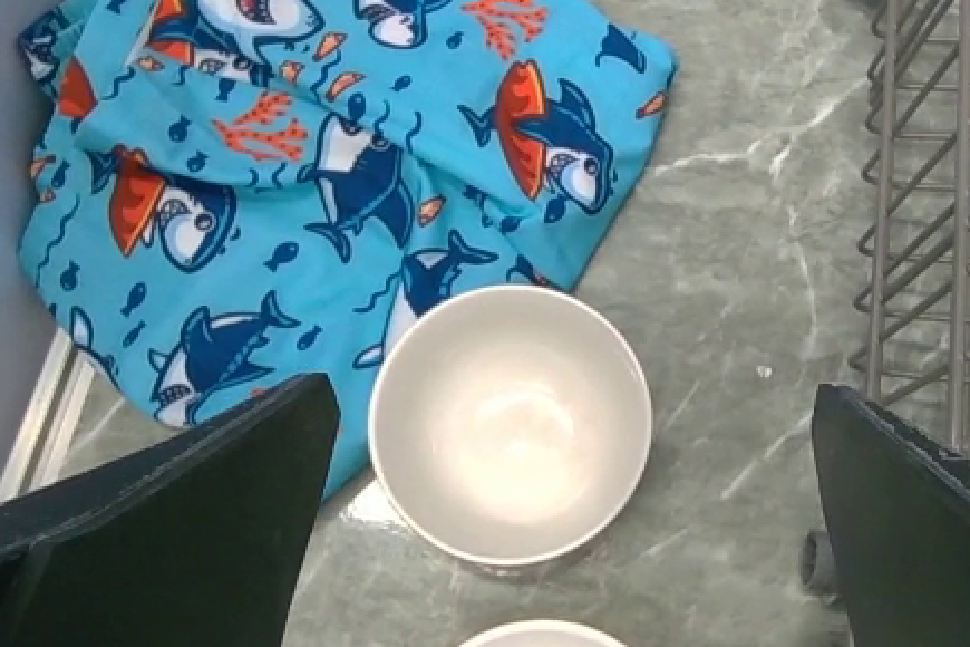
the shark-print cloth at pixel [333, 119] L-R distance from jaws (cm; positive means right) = -13.0
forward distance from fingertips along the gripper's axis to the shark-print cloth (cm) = 25.3
